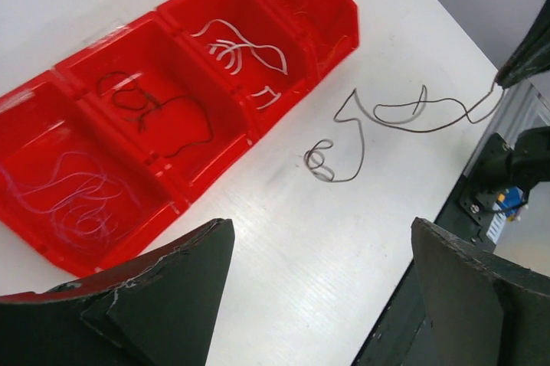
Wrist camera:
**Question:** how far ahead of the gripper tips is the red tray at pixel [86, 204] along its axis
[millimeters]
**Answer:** 133 millimeters

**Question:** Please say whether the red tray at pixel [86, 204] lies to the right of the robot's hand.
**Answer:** No

